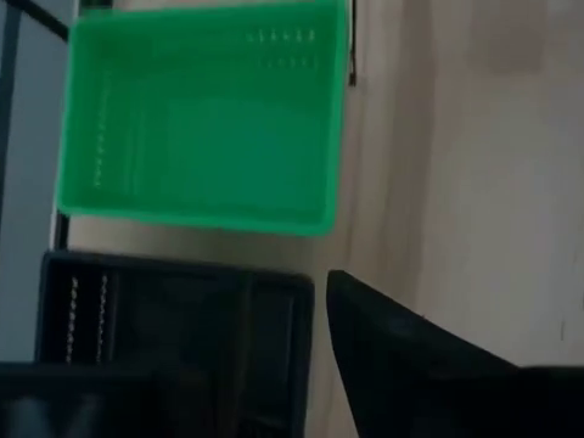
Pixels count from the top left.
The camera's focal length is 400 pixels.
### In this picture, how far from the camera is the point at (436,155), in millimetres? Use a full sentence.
The camera is separated from the point at (436,155) by 285 millimetres.

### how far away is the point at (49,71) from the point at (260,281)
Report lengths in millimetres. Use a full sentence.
Measured point to point, the point at (260,281) and the point at (49,71) are 1250 millimetres apart.

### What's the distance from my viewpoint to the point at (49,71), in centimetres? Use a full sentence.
The point at (49,71) is at a depth of 112.1 centimetres.

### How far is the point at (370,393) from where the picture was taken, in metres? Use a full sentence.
Measured from the camera, the point at (370,393) is 0.080 metres away.

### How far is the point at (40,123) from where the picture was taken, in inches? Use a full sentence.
The distance between the lens and the point at (40,123) is 44.2 inches.

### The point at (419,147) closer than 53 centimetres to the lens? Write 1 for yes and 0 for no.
1

